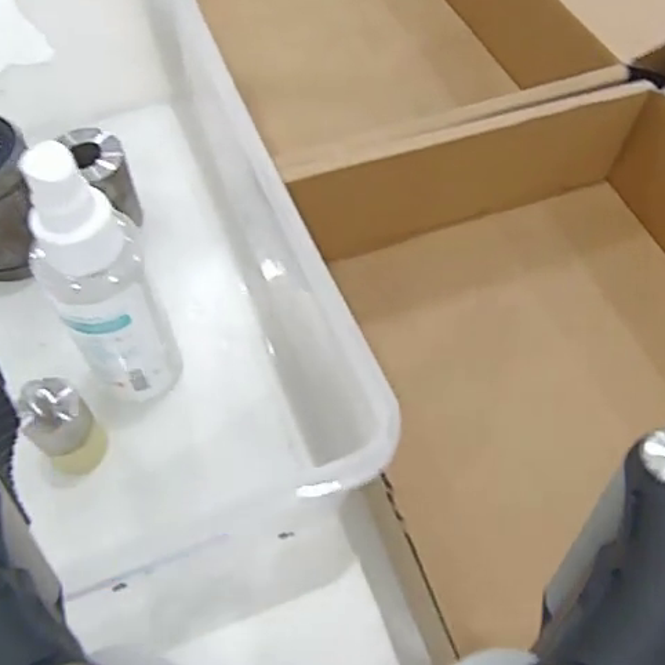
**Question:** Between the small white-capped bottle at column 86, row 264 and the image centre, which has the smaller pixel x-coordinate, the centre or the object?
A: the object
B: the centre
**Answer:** A

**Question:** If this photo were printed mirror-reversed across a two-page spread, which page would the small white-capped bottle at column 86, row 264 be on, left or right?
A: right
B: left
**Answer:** A

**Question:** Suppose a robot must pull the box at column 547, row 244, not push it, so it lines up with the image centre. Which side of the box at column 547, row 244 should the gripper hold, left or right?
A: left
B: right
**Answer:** A

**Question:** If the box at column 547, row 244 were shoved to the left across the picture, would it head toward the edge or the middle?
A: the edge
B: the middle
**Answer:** B

